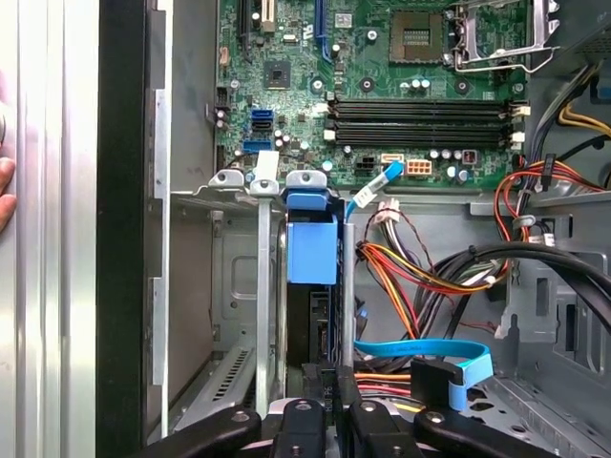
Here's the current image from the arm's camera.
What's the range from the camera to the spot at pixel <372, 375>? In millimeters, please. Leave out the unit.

243

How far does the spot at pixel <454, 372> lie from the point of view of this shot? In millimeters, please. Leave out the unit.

112

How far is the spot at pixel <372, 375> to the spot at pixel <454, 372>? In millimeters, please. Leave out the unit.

140

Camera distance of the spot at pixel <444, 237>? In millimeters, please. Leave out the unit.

307

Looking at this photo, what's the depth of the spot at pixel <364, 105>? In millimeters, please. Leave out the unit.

291

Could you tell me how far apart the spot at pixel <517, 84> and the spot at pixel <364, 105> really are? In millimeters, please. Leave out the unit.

122

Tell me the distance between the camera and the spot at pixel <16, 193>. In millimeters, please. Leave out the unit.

324

